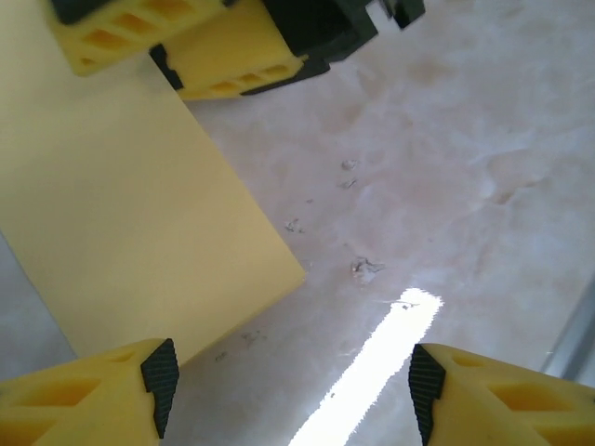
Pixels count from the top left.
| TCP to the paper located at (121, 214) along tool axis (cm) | 8 |
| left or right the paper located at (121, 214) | left |
